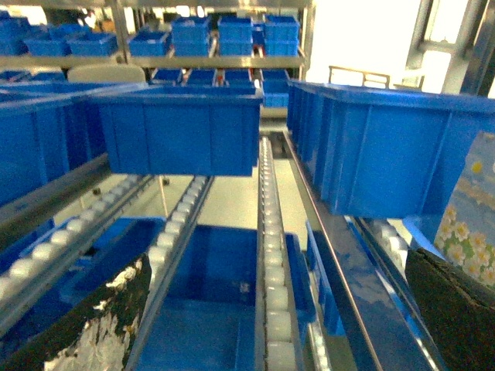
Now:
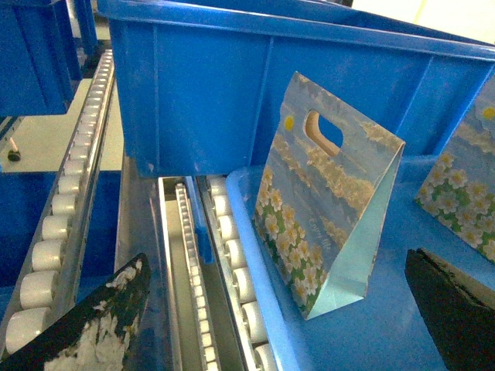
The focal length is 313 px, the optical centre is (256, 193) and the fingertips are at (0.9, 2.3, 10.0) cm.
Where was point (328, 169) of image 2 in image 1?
out of view
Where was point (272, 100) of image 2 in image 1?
[444, 160]
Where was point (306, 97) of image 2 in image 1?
[493, 147]
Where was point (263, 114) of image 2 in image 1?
[437, 171]
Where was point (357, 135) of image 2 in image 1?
out of view
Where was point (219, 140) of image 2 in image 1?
[396, 190]
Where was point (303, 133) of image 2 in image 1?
[493, 172]
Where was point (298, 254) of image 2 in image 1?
[492, 272]
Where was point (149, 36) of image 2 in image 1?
[364, 113]
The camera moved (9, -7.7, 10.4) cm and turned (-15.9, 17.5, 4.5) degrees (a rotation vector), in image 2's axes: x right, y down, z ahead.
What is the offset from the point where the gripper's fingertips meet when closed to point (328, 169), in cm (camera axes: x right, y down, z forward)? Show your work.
Same point in image 1: out of view, so can't triangulate
Depth ~ 20.8 cm
Right of the camera = (x - centre x) * depth / focal length = (328 - 256) * 20.8 / 313 = 4.8 cm
Down from the camera = (y - centre y) * depth / focal length = (169 - 193) * 20.8 / 313 = -1.6 cm
From the fingertips = (right, down, depth) - fingertips = (4.8, -1.6, 20.8) - (0.9, 2.3, 10.0) = (3.9, -3.9, 10.8) cm
Between the fingers? no
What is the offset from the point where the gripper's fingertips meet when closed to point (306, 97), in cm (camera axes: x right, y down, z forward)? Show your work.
Same point in image 1: (493, 147)
Lens distortion: small
Corrected for the turn = (493, 147) rotated by (15.9, -17.5, -4.5) degrees = (373, 53)
Shift in x = 373 - 306 = 67 px
Pixels from centre = 373 - 256 = 117 px
Depth = (focal length * move right - pixels from centre * move ahead) / shift = (313 * 9 - 117 * 10.4) / 67 = (2817 - 1216.8) / 67 = 1600.2 / 67 = 23.9 cm
Right of the camera = (x - centre x) * depth / focal length = (306 - 256) * 23.9 / 313 = 3.8 cm
Down from the camera = (y - centre y) * depth / focal length = (97 - 193) * 23.9 / 313 = -7.3 cm
From the fingertips = (right, down, depth) - fingertips = (3.8, -7.3, 23.9) - (0.9, 2.3, 10.0) = (2.9, -9.6, 13.9) cm
Between the fingers? no
